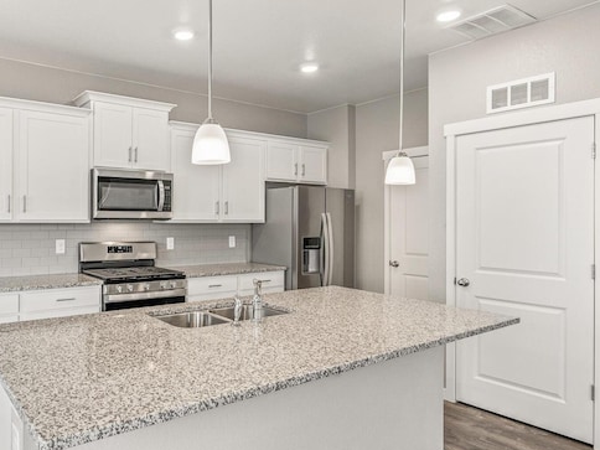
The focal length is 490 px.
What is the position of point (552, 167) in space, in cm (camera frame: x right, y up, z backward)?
(160, 36, -327)

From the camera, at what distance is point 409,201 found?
16.2 ft

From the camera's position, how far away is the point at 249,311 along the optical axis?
2.72 m

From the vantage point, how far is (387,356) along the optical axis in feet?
5.91

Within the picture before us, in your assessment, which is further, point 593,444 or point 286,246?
point 286,246

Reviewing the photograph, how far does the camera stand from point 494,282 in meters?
3.58

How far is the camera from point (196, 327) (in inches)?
90.0

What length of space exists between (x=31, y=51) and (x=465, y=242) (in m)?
3.59

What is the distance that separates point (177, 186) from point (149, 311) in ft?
7.20

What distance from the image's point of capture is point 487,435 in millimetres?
3205

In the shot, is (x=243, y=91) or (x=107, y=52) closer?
(x=107, y=52)

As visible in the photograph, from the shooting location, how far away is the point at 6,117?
3.51 meters

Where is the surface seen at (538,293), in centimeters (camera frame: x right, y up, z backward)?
(156, -45, -335)

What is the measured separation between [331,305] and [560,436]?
1781mm

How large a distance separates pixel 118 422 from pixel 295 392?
1013 mm

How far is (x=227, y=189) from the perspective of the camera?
4.84m

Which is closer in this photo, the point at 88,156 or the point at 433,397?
the point at 433,397

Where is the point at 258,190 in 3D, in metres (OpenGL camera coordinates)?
(-0.43, 0.36, -5.08)

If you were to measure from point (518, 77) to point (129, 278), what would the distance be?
3.15 meters

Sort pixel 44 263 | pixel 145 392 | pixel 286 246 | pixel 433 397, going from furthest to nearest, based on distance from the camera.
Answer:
pixel 286 246, pixel 44 263, pixel 433 397, pixel 145 392

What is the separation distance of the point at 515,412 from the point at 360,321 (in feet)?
6.00

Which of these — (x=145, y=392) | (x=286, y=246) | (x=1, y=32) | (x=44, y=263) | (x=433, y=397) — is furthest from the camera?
(x=286, y=246)

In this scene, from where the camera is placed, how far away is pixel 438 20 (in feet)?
10.8
